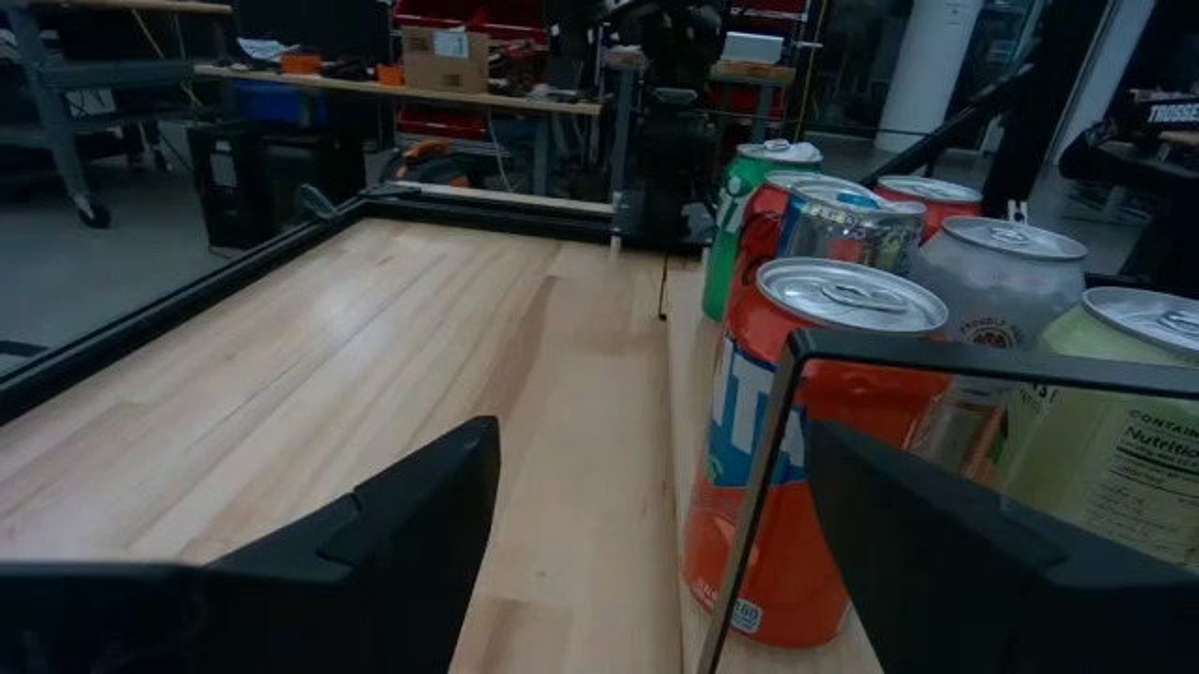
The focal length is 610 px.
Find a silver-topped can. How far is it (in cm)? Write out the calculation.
Position in the image: (855, 227)
Opposite edges: (798, 217), (918, 237)
Span in pixels = √((918 − 798)² + (237 − 217)²) = 122 px
Physical span ≈ 4.6 cm
Distance from the camera = focal length × physical span / span in pixels = 610 × 4.6 / 122 = 23.0 cm
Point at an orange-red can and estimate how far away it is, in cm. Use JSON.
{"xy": [814, 293], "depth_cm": 17.7}
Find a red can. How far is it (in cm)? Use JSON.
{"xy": [950, 199], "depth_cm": 32.0}
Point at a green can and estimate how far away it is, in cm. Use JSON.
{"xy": [776, 156], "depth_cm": 38.2}
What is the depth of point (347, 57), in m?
2.88
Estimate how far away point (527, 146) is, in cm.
348.9
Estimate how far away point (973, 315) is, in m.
0.25
